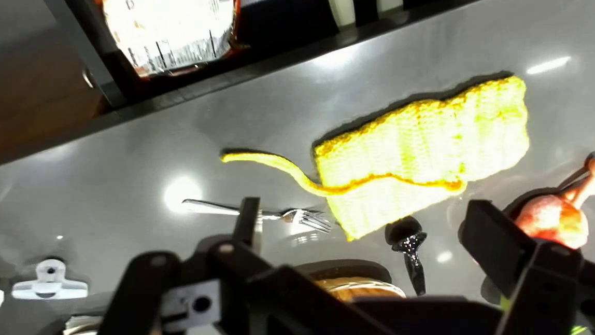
Q: Check whether the distance from the camera to the spot at pixel x=463, y=110 is below 100 centimetres.
A: yes
Q: What's the distance from my viewpoint to the counter at x=253, y=116? Tell me briefly.
A: Its depth is about 43 centimetres.
Q: How far is the spot at pixel x=505, y=292 located from the spot at pixel x=328, y=147? Tell me briefly.
A: It's about 34 centimetres.
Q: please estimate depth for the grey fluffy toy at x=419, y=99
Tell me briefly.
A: I can't spot any grey fluffy toy.
